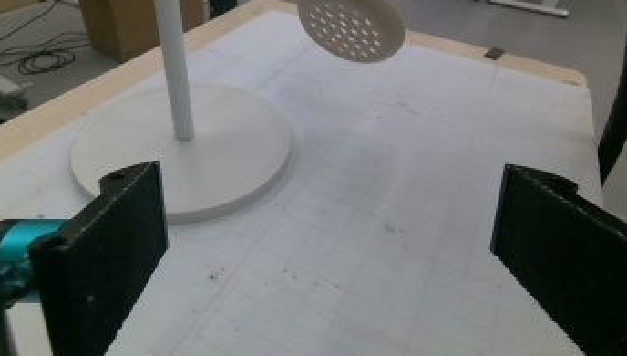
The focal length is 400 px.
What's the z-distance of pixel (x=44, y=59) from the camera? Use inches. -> ~67.9 inches
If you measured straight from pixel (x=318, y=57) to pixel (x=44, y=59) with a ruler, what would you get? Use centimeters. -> ~174.9 centimeters
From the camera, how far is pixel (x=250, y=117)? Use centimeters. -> ~41.5 centimeters
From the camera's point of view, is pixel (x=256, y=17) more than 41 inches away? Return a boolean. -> false
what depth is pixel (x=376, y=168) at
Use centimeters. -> ~38.8 centimeters
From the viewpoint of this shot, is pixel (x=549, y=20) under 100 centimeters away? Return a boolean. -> false
